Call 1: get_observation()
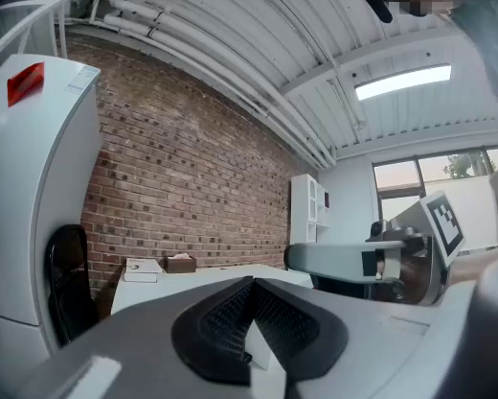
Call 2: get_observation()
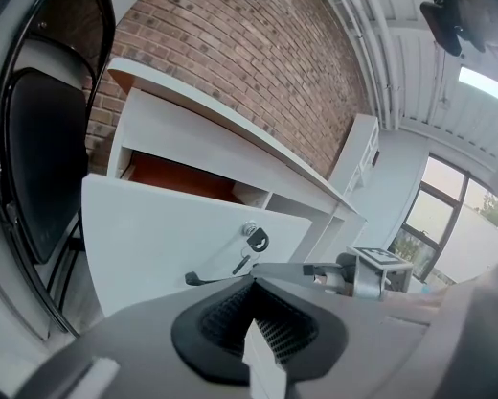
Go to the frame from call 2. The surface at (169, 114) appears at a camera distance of 0.18 metres.
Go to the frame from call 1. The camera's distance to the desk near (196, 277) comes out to 0.87 metres.
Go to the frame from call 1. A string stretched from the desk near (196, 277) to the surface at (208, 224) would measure 0.47 metres.
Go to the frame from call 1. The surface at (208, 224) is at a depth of 1.22 metres.
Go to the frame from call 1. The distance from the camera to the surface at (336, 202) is 2.80 metres.
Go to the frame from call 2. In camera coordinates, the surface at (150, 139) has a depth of 0.18 metres.
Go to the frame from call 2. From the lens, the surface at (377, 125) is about 1.38 metres away.
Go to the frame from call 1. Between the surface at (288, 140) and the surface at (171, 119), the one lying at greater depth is the surface at (288, 140).
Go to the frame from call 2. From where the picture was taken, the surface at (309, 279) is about 0.13 metres away.
